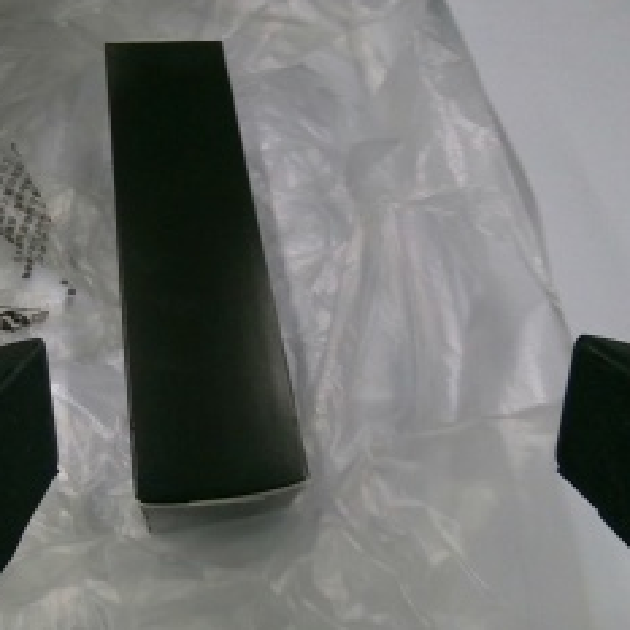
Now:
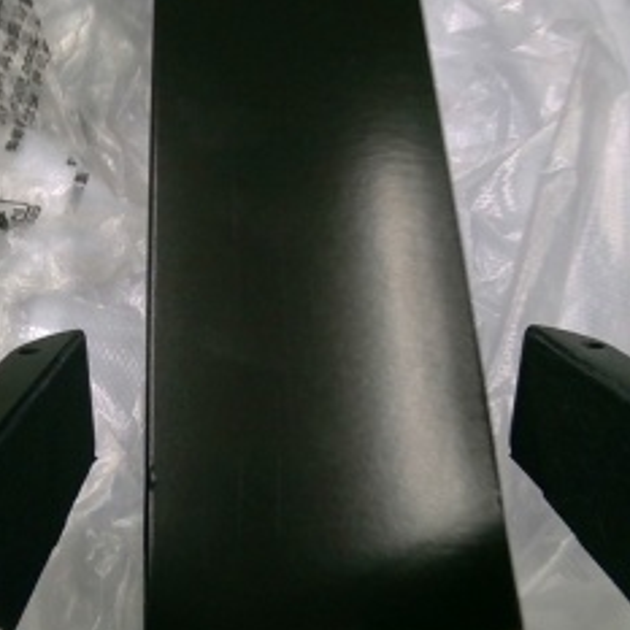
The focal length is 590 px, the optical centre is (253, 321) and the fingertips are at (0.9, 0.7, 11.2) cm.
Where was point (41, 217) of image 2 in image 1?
[49, 317]
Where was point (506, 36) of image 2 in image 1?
[324, 187]
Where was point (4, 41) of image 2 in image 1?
[24, 217]
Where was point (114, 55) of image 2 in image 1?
[87, 217]
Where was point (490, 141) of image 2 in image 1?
[320, 248]
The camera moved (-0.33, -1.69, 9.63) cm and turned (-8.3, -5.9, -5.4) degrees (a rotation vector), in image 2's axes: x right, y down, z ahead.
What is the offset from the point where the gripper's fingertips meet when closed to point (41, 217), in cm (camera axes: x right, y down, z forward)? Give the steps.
Same point in image 1: (49, 317)
Lens distortion: small
Without the rotation = (49, 317) rotated by (8.3, 5.9, 5.4) degrees = (118, 216)
Shift in x = 118 - 41 = 77 px
Pixels from centre = 118 - 253 = -135 px
Depth = (focal length * move right - pixels from centre * move ahead) / shift = (590 * (-0.33) - (-135) * 9.63) / 77 = (-194.7 - (-1300.05)) / 77 = 1105.35 / 77 = 14.4 cm
Right of the camera = (x - centre x) * depth / focal length = (41 - 253) * 14.4 / 590 = -5.2 cm
Down from the camera = (y - centre y) * depth / focal length = (217 - 321) * 14.4 / 590 = -2.5 cm
Offset = (right, down, depth) - fingertips = (-5.2, -2.5, 14.4) - (0.9, 0.7, 11.2) = (-6.1, -3.2, 3.2) cm
Would closing now pinch that exact spot? no
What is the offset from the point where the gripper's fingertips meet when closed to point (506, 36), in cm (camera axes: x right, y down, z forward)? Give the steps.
Same point in image 1: (324, 187)
Lens distortion: small
Without the rotation = (324, 187) rotated by (8.3, 5.9, 5.4) degrees = (409, 101)
Shift in x = 409 - 506 = -97 px
Pixels from centre = 409 - 253 = 156 px
Depth = (focal length * move right - pixels from centre * move ahead) / shift = (590 * (-0.33) - 156 * 9.63) / (-97) = (-194.7 - 1502.28) / (-97) = -1696.98 / (-97) = 17.5 cm
Right of the camera = (x - centre x) * depth / focal length = (506 - 253) * 17.5 / 590 = 7.5 cm
Down from the camera = (y - centre y) * depth / focal length = (36 - 321) * 17.5 / 590 = -8.5 cm
Offset = (right, down, depth) - fingertips = (7.5, -8.5, 17.5) - (0.9, 0.7, 11.2) = (6.6, -9.2, 6.3) cm
Would closing now pinch that exact spot? no
